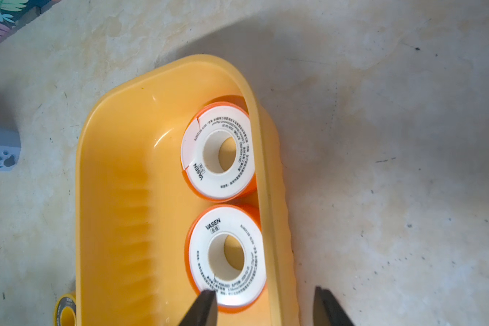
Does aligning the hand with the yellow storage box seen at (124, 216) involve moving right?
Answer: Nope
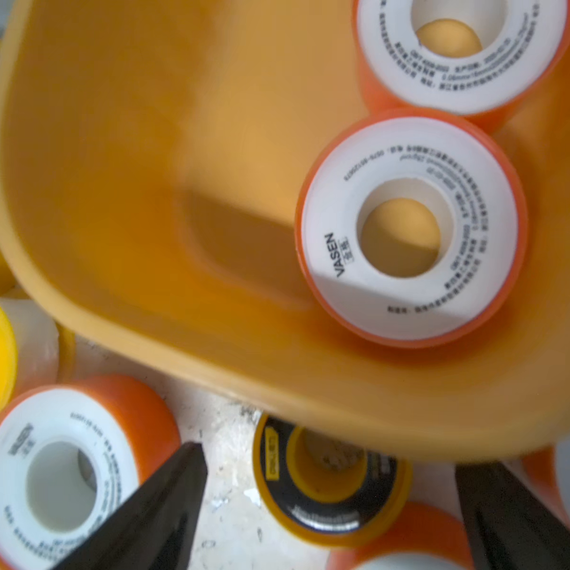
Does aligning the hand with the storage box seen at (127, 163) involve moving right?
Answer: Nope
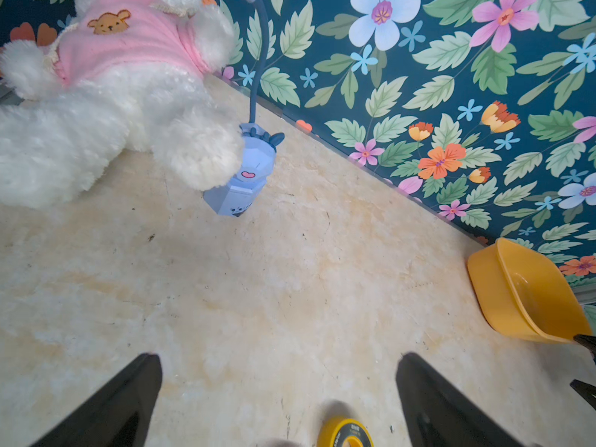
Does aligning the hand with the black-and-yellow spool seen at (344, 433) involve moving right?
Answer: Yep
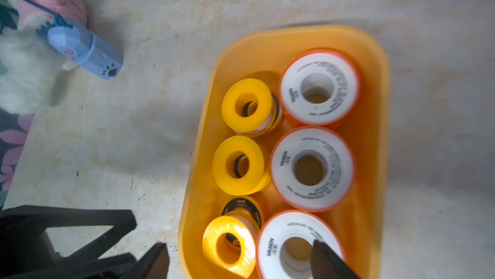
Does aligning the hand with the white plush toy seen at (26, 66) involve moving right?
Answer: Nope
